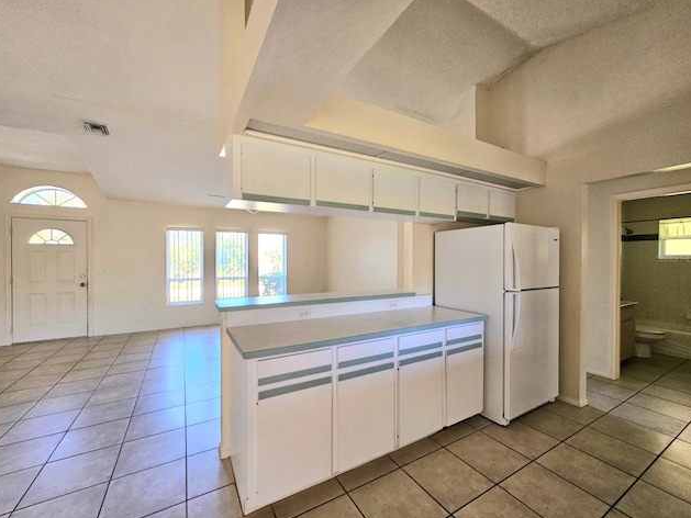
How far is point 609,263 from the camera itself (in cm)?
329

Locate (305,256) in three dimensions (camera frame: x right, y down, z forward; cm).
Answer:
(-96, -7, 683)

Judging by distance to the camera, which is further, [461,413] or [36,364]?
[36,364]

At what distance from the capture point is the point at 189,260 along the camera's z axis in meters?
5.73

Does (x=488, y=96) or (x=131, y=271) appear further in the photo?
(x=131, y=271)

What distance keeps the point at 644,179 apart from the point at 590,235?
2.62 ft

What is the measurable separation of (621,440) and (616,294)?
70.3 inches

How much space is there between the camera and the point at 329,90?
1446mm

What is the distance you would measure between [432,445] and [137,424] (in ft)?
8.16

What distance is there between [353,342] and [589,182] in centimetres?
279

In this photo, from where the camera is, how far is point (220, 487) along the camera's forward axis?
178cm

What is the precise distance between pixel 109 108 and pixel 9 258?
167 inches

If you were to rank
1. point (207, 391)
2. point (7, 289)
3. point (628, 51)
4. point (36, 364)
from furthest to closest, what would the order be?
1. point (7, 289)
2. point (36, 364)
3. point (207, 391)
4. point (628, 51)

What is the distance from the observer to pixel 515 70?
9.96 ft

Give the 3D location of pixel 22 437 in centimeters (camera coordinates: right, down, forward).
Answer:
(-256, 141, 224)

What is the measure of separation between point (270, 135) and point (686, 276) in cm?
601

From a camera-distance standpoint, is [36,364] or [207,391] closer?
[207,391]

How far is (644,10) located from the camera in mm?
2166

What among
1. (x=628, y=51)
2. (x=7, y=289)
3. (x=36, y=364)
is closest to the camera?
(x=628, y=51)

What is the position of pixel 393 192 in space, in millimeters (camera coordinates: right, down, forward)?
(413, -571, 2403)

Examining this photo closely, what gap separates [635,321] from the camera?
428cm

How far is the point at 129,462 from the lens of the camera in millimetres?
1993

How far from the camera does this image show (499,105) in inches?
127
